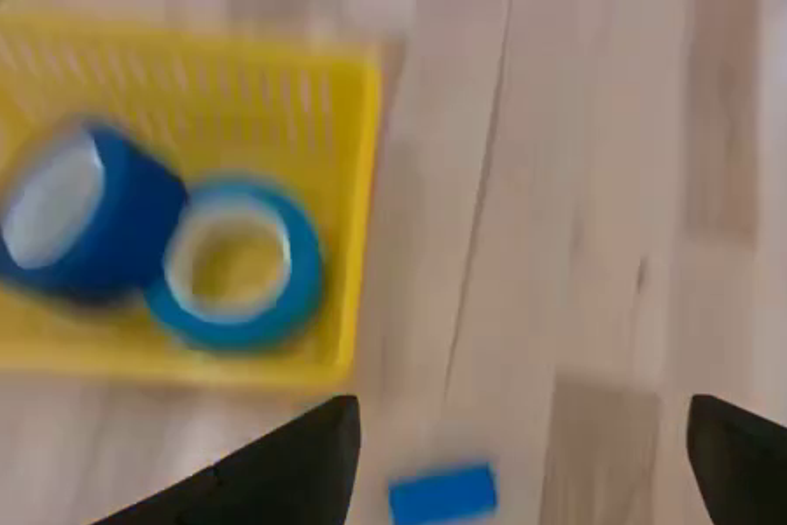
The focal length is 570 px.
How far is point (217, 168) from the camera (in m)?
0.228
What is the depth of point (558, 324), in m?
0.238
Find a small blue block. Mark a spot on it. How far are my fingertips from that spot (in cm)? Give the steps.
Where the fingertips would meet: pixel (528, 419), depth ≈ 11.0 cm
Small blue block: pixel (443, 496), depth ≈ 19.4 cm
Forward = object depth - fingertip depth = 19.4 - 11.0 = 8.4 cm
Right of the fingertips ≈ -2.1 cm
Down from the fingertips ≈ 4.1 cm
Distance = √(forward² + right² + down²) = √(8.4² + (-2.1)² + 4.1²) = 9.6 cm
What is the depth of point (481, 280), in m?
0.238
